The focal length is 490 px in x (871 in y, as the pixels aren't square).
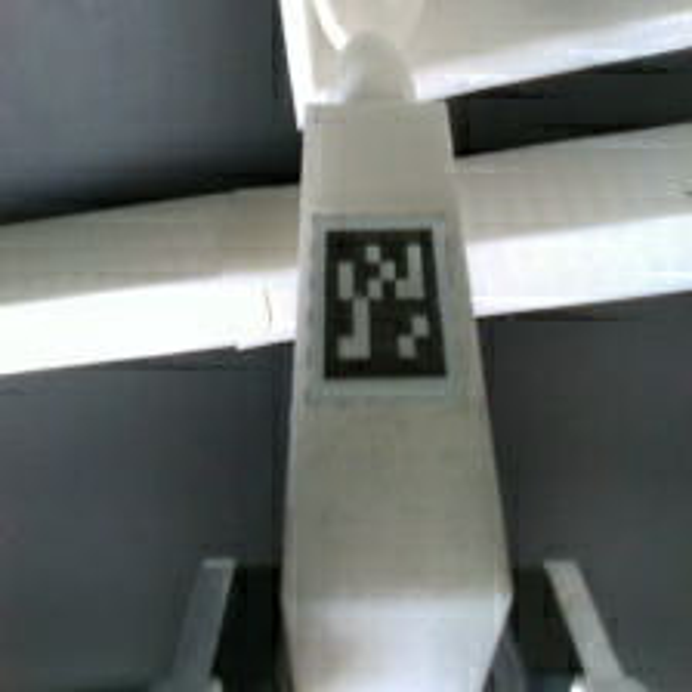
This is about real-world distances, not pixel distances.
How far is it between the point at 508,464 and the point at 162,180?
193 mm

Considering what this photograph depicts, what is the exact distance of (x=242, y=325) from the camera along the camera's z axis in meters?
0.186

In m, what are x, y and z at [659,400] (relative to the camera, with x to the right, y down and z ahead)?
(0.156, 0.017, 0.247)

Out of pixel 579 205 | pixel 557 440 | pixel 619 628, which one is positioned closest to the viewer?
pixel 579 205

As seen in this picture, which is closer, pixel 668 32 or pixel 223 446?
pixel 668 32

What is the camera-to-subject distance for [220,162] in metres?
0.194

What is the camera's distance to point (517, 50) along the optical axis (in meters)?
0.154

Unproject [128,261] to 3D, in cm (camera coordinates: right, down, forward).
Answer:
(-8.5, -1.7, 18.6)

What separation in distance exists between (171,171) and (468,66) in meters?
0.118

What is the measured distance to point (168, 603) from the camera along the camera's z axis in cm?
33.5

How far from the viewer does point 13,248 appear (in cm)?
19.6

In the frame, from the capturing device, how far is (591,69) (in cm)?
18.0

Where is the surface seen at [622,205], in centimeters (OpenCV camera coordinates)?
(9.4, -2.6, 17.0)

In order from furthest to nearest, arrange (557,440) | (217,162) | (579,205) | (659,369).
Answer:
(557,440) > (659,369) > (217,162) > (579,205)

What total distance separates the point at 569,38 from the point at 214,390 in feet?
0.591

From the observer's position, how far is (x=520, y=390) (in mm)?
245

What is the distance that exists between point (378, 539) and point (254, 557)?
0.838 feet

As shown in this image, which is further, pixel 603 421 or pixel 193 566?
pixel 193 566

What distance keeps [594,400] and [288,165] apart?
0.167 m

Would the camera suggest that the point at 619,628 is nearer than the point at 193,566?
No

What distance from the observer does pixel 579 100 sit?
0.603 ft

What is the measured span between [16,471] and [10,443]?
0.014 m

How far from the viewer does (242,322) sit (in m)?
0.186
